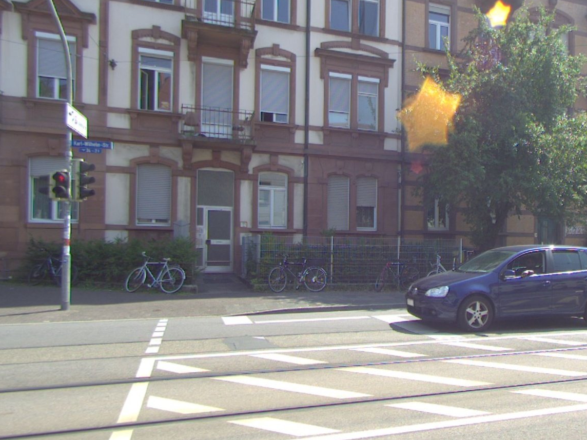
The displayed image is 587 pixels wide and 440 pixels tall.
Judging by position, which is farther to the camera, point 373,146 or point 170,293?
point 373,146

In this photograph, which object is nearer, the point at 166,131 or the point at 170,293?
the point at 170,293

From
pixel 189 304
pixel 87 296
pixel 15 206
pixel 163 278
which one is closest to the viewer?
pixel 189 304

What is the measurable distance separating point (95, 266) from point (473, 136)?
454 inches

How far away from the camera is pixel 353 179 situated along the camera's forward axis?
19484 millimetres

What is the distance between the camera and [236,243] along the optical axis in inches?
732

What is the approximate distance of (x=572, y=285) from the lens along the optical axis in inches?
337

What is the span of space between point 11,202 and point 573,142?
17205mm

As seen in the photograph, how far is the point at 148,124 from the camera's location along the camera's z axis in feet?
59.5

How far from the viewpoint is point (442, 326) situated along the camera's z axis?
27.6 feet

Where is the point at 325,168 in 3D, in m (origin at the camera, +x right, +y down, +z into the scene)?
(1.23, -1.87, 19.24)

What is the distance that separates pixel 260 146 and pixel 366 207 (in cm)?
481

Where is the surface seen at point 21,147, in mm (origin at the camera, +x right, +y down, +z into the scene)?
(-8252, -2121, 17176)

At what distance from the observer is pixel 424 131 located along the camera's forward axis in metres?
14.9

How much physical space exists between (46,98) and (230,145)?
18.6 feet

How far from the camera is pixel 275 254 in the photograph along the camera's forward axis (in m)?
14.7

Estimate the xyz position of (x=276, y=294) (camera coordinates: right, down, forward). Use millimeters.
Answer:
(-389, 1844, 13268)

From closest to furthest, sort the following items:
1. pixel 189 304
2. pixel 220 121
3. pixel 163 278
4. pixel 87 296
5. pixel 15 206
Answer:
pixel 189 304
pixel 87 296
pixel 163 278
pixel 15 206
pixel 220 121

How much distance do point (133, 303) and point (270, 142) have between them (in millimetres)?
8678

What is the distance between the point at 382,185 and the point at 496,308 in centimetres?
1182

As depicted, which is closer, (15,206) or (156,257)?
(156,257)

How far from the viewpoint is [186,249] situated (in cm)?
1526

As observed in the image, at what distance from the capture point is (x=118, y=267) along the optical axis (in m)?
15.1
